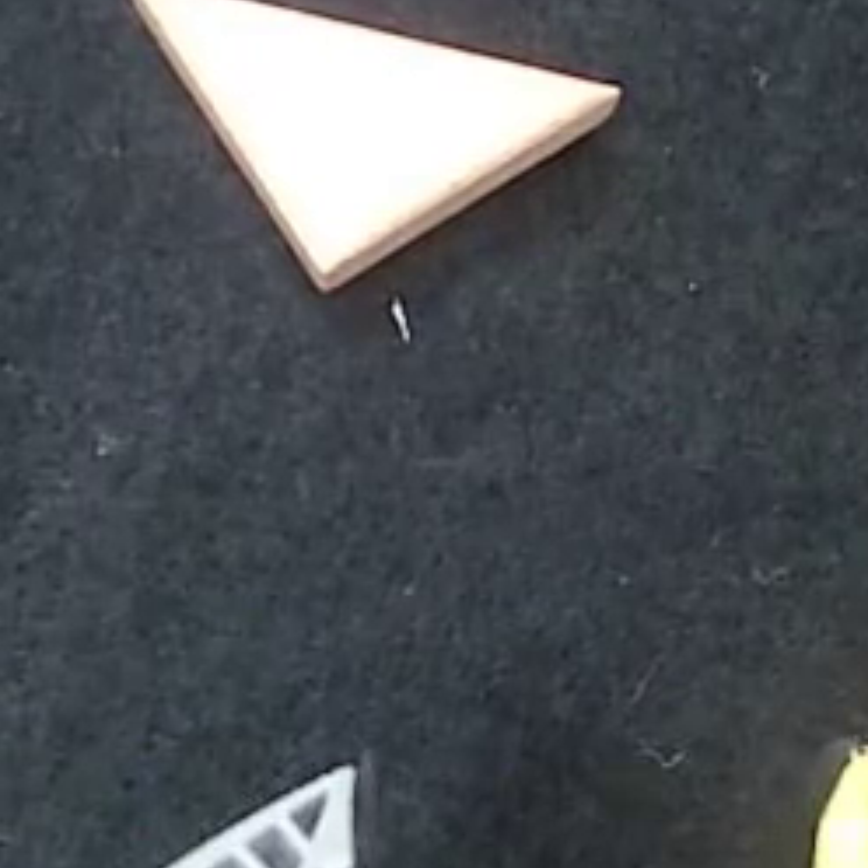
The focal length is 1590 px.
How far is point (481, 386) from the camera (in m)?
0.162
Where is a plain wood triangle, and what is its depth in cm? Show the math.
Position in the image: (372, 106)
Endpoints: (316, 284), (375, 28)
Apparent size = √((375 − 316)² + (284 − 28)²) = 263 px
Real size ≈ 2.6 cm
Distance from the camera = focal length × real size ÷ apparent size = 1590 × 2.6 ÷ 263 = 15.7 cm
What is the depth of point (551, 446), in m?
0.161
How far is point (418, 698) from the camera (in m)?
0.158
